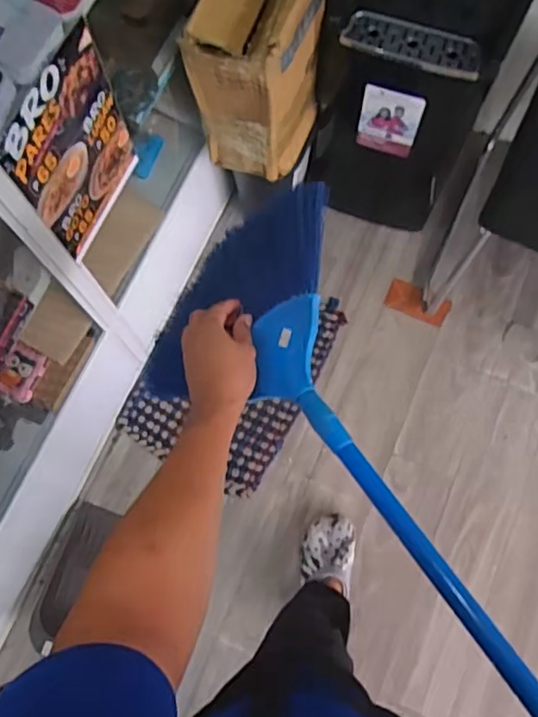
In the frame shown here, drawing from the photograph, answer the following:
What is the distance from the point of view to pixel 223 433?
0.543 m

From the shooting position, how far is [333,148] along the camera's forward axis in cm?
140.7

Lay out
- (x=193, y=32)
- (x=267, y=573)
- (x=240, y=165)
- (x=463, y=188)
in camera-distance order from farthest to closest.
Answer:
1. (x=463, y=188)
2. (x=267, y=573)
3. (x=240, y=165)
4. (x=193, y=32)

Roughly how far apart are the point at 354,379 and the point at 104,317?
612mm

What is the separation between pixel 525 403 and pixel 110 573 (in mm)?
1211

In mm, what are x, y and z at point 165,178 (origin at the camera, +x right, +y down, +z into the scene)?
(-214, -371, 1207)

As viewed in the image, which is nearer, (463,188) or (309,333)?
(309,333)

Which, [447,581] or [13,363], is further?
[13,363]

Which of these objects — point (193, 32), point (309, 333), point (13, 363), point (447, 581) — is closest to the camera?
point (447, 581)

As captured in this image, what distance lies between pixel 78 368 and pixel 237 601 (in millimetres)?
616

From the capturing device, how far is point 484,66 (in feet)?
3.169

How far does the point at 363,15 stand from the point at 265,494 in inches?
38.35

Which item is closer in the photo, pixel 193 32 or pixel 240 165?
pixel 193 32

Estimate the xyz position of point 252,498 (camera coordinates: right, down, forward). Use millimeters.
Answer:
(-38, 320, 1342)

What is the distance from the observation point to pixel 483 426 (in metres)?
1.369

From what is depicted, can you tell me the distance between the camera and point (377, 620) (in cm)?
129.3

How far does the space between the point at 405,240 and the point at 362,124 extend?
0.413 metres

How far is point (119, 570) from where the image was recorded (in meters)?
0.399

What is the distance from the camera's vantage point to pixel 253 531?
4.362 feet

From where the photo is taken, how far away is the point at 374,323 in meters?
1.428

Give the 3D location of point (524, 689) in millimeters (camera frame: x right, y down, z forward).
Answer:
(196, 254, 451)

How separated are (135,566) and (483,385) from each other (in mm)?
1151

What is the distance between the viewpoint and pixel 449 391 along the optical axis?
138.8 cm
